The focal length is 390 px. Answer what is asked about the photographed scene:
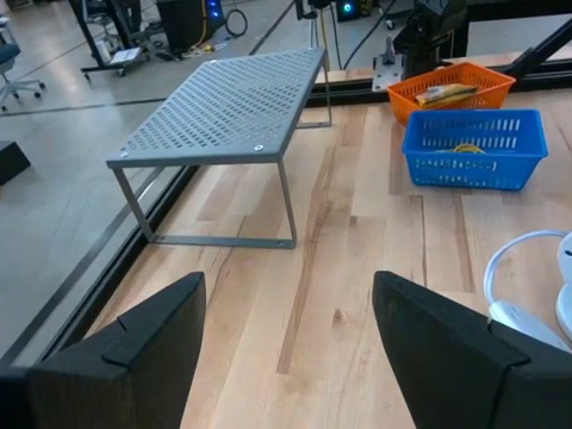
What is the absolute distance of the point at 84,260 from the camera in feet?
6.15

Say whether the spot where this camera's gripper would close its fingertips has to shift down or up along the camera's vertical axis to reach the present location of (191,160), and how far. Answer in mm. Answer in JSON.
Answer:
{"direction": "up", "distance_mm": 79}

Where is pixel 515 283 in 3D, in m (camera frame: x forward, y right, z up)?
(0.386, 0.220, -0.066)

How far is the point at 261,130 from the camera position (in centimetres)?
43.0

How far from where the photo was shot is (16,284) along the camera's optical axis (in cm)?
181.7

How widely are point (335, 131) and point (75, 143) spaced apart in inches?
114.88

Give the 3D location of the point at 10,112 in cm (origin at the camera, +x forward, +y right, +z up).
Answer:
(384.8, -291.9, 108.0)

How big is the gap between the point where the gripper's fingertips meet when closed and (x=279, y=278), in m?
0.33

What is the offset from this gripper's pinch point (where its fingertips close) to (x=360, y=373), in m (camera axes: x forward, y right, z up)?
(0.230, 0.063, -0.119)

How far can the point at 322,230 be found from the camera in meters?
0.49

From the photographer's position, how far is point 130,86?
3749 millimetres

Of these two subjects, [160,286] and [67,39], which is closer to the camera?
[160,286]

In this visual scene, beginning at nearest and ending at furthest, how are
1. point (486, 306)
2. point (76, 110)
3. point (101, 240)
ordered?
1. point (486, 306)
2. point (101, 240)
3. point (76, 110)

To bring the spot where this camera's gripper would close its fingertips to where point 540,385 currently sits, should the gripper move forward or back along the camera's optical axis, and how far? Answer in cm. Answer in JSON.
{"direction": "back", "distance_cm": 5.4}

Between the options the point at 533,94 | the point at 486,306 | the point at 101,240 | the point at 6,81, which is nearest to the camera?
the point at 486,306

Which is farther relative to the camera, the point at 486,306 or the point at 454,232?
the point at 454,232

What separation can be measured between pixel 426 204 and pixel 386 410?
0.26m

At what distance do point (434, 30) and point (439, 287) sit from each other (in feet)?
1.40

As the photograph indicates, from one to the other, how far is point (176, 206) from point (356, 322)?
0.33 metres

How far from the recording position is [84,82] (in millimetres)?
4137

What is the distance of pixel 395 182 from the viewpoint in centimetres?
53.7

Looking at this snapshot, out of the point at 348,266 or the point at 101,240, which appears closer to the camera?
the point at 348,266

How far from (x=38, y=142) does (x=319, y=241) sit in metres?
3.46

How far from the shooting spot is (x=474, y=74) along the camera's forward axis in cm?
65.0

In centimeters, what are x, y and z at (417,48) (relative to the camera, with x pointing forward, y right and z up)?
(64.7, 21.4, 27.2)

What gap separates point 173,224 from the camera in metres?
0.55

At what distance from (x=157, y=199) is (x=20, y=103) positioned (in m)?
4.56
